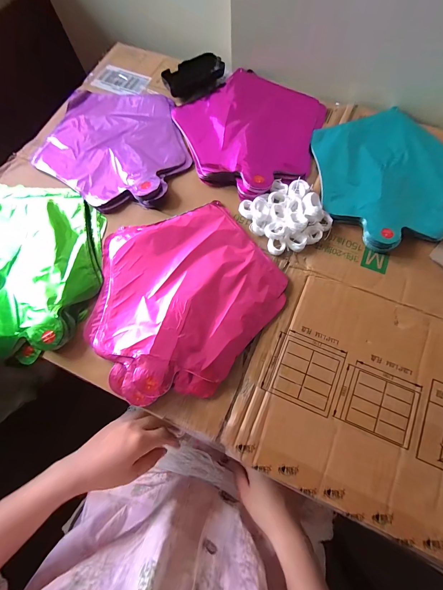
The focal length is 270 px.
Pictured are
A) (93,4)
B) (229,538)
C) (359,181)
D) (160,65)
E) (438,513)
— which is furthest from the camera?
(93,4)

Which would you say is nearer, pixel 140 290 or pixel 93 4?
pixel 140 290

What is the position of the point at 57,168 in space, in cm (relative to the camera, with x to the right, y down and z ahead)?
(-26.7, -20.7, 44.0)

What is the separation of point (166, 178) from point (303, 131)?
0.25m

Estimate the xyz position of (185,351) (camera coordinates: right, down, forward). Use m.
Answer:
(-0.043, 0.067, 0.323)

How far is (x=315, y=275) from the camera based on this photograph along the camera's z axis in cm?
36.2

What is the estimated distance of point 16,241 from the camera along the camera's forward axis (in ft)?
1.29

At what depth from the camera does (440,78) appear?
52.6 centimetres

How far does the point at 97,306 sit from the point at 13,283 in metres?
0.13

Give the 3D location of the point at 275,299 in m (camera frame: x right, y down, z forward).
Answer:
(0.069, 0.005, 0.347)

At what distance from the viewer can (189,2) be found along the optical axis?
750 mm

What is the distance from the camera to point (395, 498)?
289 mm

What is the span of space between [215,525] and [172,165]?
0.52 meters

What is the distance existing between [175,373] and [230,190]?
0.28 m

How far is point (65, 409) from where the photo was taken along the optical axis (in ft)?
4.78

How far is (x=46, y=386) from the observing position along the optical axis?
54.23 inches

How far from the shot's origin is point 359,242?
0.38m

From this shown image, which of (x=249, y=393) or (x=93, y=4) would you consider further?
(x=93, y=4)

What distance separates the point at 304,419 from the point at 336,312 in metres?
0.14

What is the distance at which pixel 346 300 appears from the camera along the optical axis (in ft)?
1.14

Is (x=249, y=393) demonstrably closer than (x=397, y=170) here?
Yes

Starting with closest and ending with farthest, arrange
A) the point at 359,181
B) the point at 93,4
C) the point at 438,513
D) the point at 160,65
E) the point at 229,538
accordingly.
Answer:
the point at 438,513 → the point at 229,538 → the point at 359,181 → the point at 160,65 → the point at 93,4

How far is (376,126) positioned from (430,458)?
0.48m
